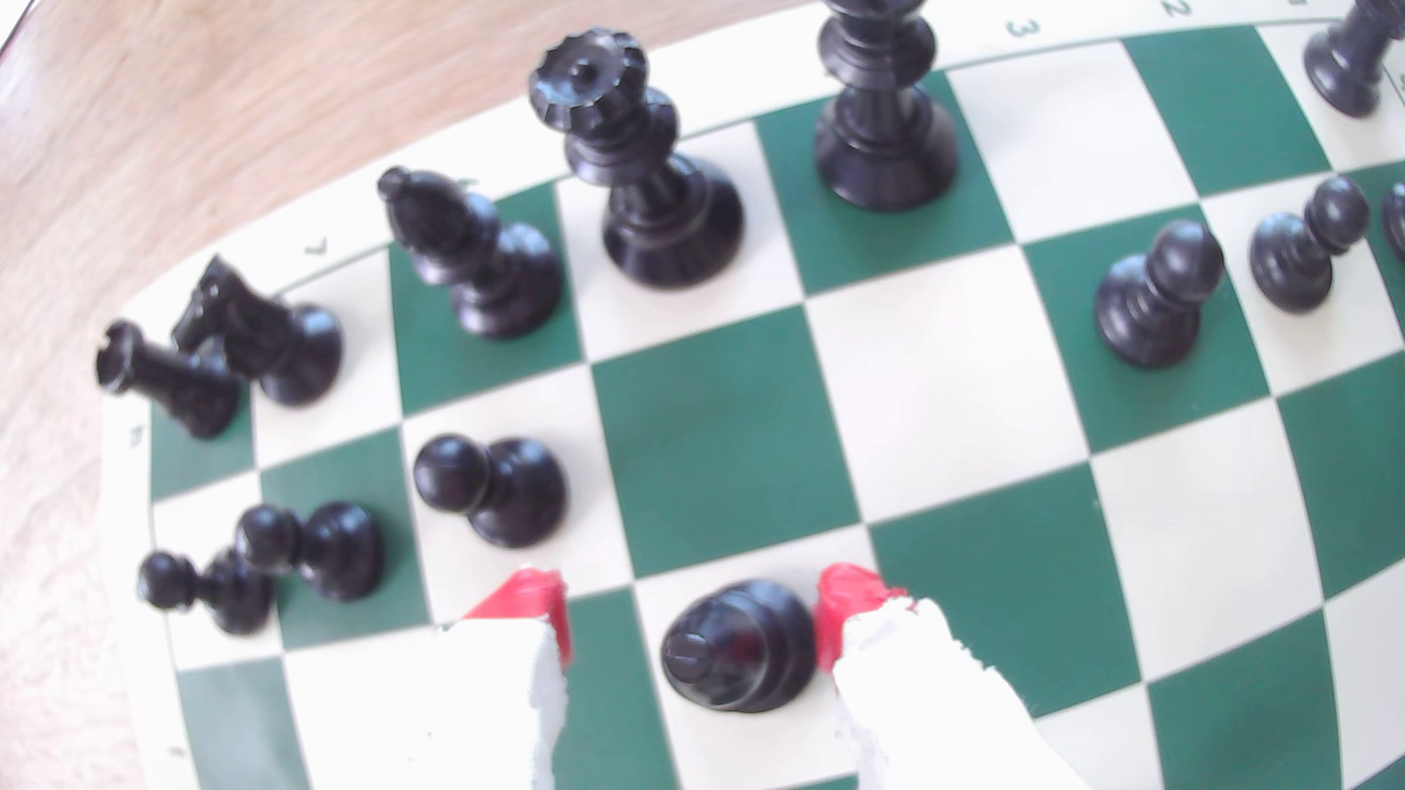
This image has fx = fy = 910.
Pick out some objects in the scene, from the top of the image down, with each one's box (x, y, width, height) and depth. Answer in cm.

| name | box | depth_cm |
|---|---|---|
| green and white chessboard | [102, 0, 1303, 790] | 12.6 |
| black chess pawn | [814, 0, 145, 211] | 13.6 |
| black chess pawn | [1303, 0, 102, 118] | 12.6 |
| black chess pawn | [529, 28, 215, 261] | 14.1 |
| black chess pawn | [378, 167, 186, 172] | 14.6 |
| black chess pawn | [1249, 176, 121, 137] | 12.4 |
| black chess pawn | [1095, 220, 130, 147] | 12.5 |
| black chess pawn | [172, 256, 170, 150] | 15.1 |
| black chess pawn | [95, 320, 146, 119] | 15.4 |
| black chess pawn | [413, 434, 154, 115] | 13.8 |
| black chess pawn | [235, 501, 149, 100] | 14.1 |
| black chess pawn | [138, 549, 135, 86] | 14.5 |
| black chess pawn | [660, 580, 157, 132] | 10.5 |

